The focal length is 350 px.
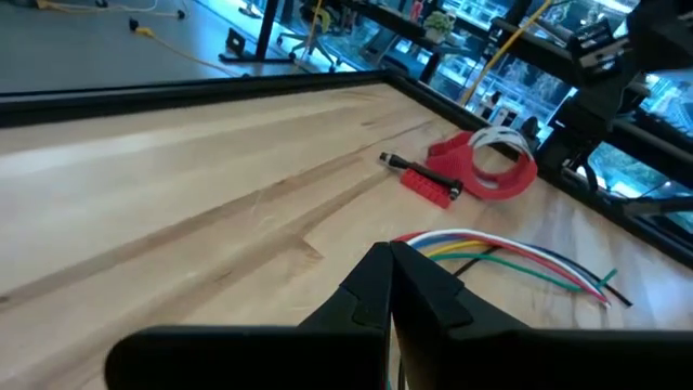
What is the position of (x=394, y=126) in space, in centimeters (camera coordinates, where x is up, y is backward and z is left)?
(11.8, -57.2, -7.3)

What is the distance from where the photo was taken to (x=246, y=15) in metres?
3.654

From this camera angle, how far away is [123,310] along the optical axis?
0.637ft

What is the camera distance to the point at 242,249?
259 mm

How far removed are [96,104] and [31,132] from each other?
0.055 metres

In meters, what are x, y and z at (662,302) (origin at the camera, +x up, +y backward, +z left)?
(-0.132, -0.440, -0.396)

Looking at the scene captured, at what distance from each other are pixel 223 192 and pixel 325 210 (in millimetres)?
92

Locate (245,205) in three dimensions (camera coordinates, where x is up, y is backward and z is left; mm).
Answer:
(-5, -296, 88)

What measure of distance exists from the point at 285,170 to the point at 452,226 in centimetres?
19.3

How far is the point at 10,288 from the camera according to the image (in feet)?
0.595

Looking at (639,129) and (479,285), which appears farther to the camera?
(639,129)

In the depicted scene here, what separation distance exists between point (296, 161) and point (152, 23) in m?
3.185

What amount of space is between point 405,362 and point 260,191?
259 mm

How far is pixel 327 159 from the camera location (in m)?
0.406

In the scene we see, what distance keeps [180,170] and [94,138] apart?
74 millimetres

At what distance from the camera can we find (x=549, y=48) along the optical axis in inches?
38.74

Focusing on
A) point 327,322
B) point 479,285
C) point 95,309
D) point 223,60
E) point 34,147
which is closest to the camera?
point 327,322

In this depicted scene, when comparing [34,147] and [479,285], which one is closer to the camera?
[34,147]

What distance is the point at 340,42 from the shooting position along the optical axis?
346.4cm

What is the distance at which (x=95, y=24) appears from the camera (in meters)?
2.439

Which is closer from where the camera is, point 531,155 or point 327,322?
point 327,322

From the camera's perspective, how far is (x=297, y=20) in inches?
139.57

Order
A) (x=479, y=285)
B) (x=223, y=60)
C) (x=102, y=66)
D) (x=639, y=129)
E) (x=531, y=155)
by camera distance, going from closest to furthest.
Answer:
(x=479, y=285)
(x=531, y=155)
(x=639, y=129)
(x=102, y=66)
(x=223, y=60)
